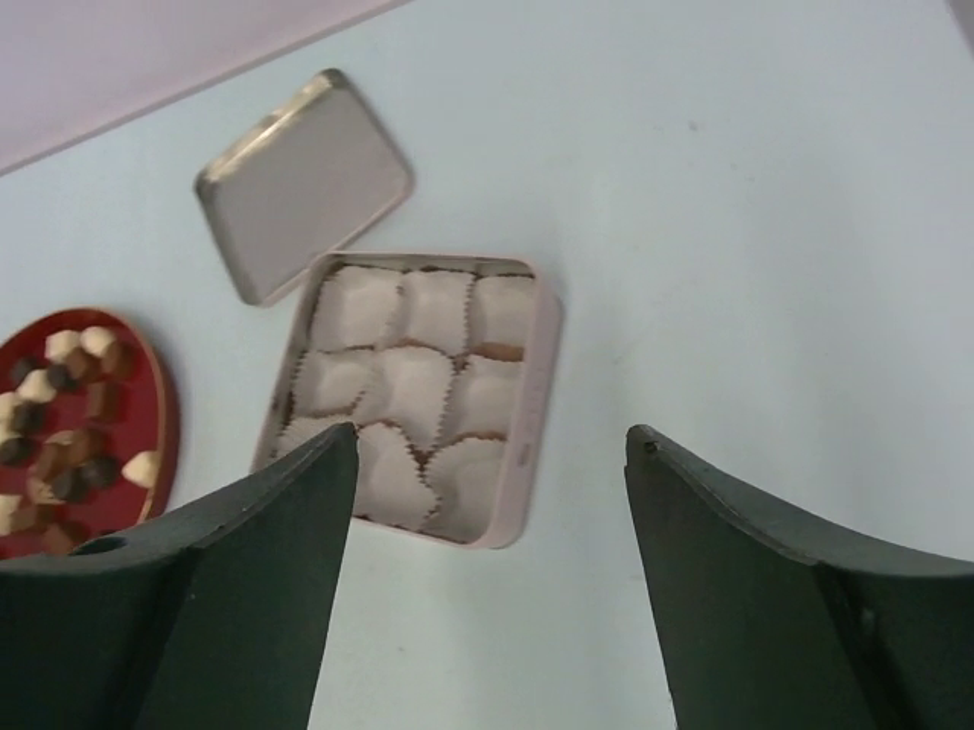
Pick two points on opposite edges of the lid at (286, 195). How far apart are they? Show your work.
Real span: about 18.8 cm
Opposite edges: (220, 248), (377, 124)
Span in pixels = sqrt((377 - 220)^2 + (248 - 124)^2) = 200 px
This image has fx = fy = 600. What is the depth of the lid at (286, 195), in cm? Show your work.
Depth = focal length * real span / span in pixels = 600 * 18.8 / 200 = 56.4 cm
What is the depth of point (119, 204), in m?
0.632
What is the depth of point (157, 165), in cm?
62.9
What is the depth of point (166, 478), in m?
0.483
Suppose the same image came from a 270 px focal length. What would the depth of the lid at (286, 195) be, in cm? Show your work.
Depth = focal length * real span / span in pixels = 270 * 18.8 / 200 = 25.4 cm
